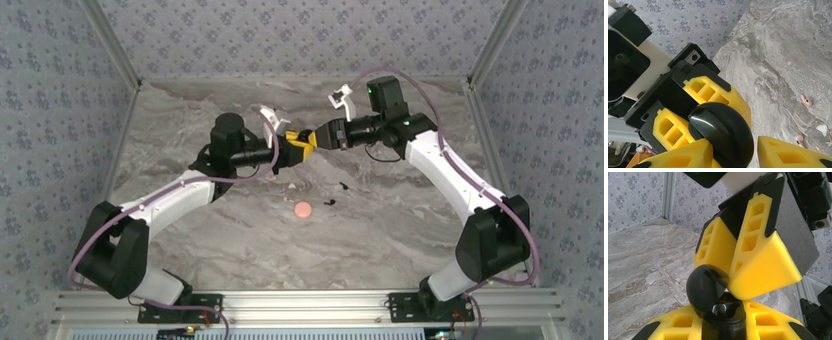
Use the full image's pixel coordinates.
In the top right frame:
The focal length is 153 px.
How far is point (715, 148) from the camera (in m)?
0.088
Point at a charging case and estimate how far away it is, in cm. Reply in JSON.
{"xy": [723, 136], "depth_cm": 8.0}
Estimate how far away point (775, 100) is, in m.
0.384
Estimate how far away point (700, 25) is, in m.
0.656
